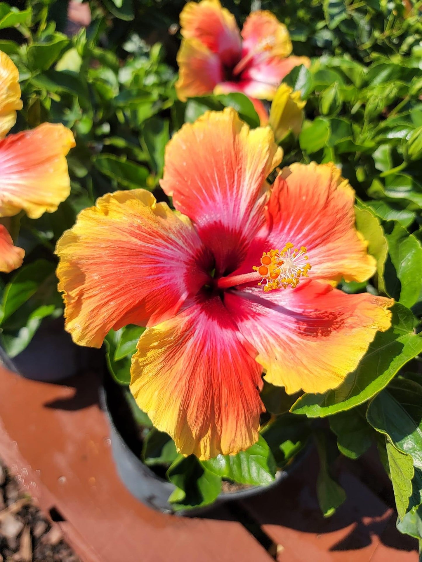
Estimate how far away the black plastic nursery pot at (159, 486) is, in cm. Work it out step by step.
Edge pixels: (99, 388), (296, 467)
Real size ≈ 17.9 cm
Apparent size = √((296 − 99)² + (467 − 388)²) = 212 px
Focal length ≈ 440 px
Depth = focal length × real size / apparent size = 440 × 17.9 / 212 = 37.2 cm
